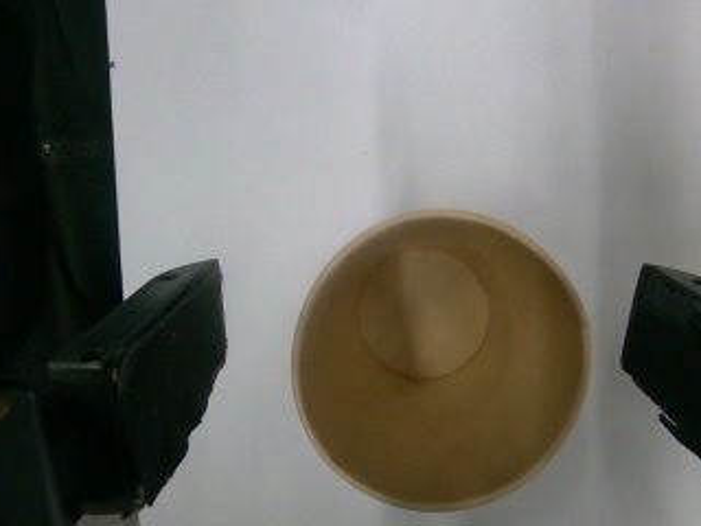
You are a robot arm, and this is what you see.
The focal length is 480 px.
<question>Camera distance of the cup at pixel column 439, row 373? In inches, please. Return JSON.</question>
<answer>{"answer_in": 8}</answer>
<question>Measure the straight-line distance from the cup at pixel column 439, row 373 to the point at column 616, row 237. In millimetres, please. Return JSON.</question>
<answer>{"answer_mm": 90}</answer>
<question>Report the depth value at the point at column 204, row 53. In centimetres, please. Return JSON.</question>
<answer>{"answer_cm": 20}</answer>
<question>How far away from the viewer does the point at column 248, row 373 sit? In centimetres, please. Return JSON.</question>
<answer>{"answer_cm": 21}</answer>
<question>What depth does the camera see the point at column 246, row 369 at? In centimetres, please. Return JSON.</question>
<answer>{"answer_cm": 21}</answer>
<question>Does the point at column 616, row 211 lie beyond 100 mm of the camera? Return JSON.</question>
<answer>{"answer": true}</answer>
